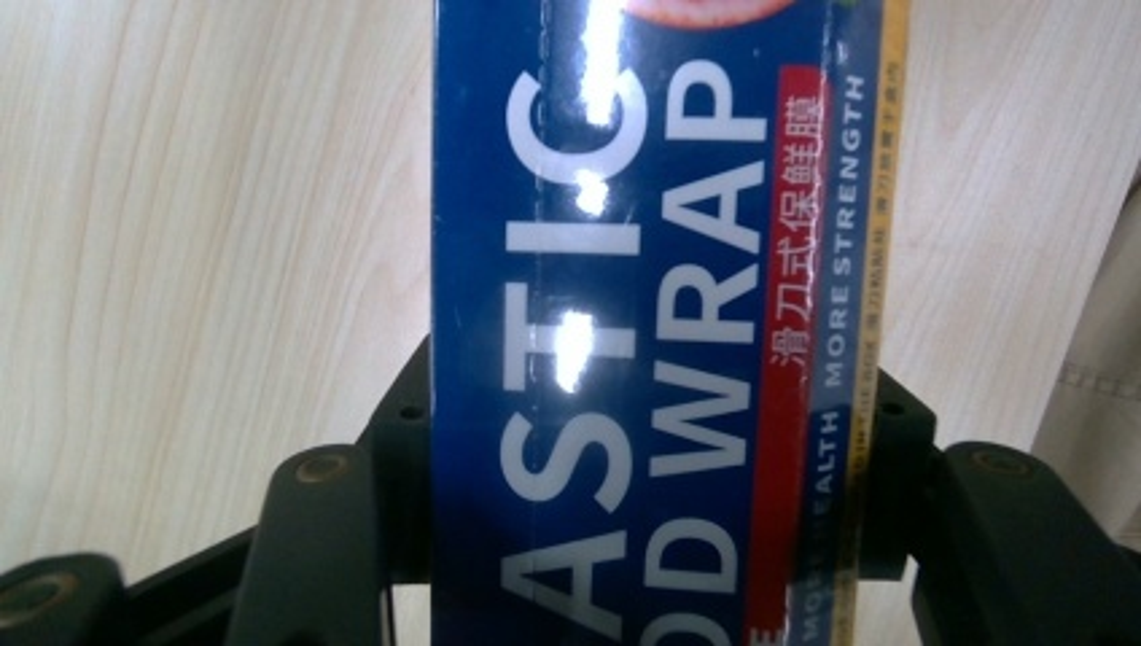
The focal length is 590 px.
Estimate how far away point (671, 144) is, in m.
0.063
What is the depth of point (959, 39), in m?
0.215
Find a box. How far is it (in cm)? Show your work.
Pixel: (663, 168)
Endpoints: (435, 321), (879, 324)
Apparent size = sqrt((879 - 435)^2 + (324 - 321)^2) = 444 px
Actual size: about 5.1 cm
Distance from the camera = focal length * actual size / apparent size = 590 * 5.1 / 444 = 6.8 cm
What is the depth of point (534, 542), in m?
0.069
